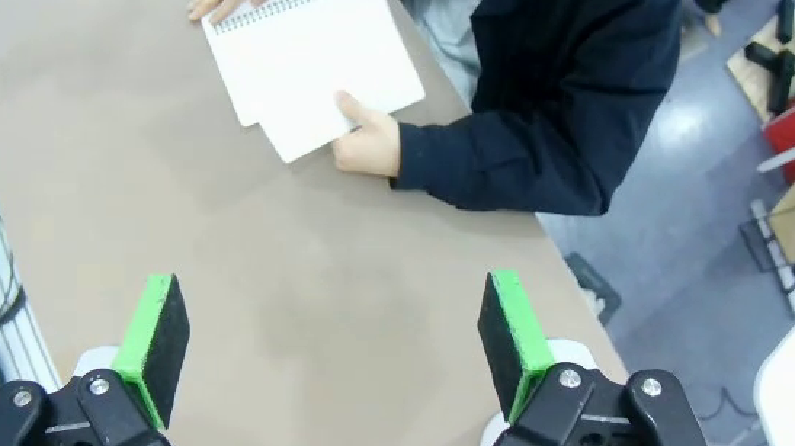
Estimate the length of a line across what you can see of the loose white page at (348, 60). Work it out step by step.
Real span ≈ 18.8 cm
Endpoints: (265, 100), (399, 36)
Span in the image = √((399 − 265)² + (100 − 36)²) = 148 px
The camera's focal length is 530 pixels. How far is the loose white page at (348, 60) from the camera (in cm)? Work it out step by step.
Distance = focal length × real span ÷ span in the image = 530 × 18.8 ÷ 148 = 67.3 cm
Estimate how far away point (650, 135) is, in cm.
168.4
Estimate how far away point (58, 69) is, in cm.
61.6
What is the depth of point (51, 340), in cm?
51.7
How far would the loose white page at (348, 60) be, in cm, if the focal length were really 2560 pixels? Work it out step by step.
Distance = focal length × real span ÷ span in the image = 2560 × 18.8 ÷ 148 = 325.2 cm
